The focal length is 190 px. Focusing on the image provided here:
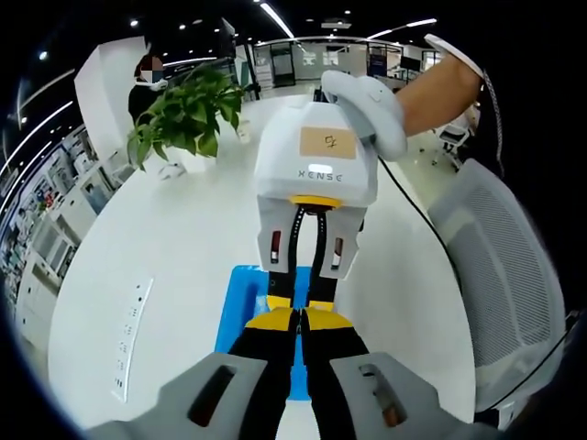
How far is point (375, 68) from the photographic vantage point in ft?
12.438

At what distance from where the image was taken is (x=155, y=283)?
0.296 meters

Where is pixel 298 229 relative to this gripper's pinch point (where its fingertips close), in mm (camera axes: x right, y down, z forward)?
(-2, -52, 43)

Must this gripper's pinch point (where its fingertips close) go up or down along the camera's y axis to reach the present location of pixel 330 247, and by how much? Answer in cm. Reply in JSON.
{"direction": "up", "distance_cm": 3.8}

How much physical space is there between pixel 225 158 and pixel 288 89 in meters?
5.596

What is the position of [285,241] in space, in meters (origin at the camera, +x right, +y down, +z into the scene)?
(-0.009, 0.016, 0.156)

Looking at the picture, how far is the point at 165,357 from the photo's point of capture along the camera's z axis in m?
0.197

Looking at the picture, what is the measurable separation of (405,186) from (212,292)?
18.80 inches

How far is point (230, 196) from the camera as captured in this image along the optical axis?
18.03 inches

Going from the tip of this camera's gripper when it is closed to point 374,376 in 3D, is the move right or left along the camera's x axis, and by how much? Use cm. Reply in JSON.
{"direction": "right", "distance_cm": 2.2}

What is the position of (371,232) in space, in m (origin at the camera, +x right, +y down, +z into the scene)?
(0.136, 0.020, 0.340)

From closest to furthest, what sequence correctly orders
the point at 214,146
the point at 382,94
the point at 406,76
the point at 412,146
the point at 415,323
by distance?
the point at 382,94 → the point at 415,323 → the point at 214,146 → the point at 412,146 → the point at 406,76

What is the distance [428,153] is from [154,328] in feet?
9.342

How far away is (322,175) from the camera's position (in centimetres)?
8.0

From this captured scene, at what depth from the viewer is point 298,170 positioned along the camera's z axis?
3.22 inches

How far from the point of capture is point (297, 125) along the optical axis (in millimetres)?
84

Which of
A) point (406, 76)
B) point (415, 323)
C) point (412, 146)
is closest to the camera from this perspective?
point (415, 323)

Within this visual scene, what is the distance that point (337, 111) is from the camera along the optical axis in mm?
84

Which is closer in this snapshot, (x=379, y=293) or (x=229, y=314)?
(x=229, y=314)

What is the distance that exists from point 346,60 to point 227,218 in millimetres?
5953

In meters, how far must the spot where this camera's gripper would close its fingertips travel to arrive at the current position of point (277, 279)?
0.048

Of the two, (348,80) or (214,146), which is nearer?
(348,80)

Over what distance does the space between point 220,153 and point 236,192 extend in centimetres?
29.5

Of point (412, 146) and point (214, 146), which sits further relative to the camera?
point (412, 146)

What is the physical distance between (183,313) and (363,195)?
322 mm

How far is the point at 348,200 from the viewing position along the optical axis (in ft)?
0.290

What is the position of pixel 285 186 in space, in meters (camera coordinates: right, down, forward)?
(-0.005, -0.016, 0.086)
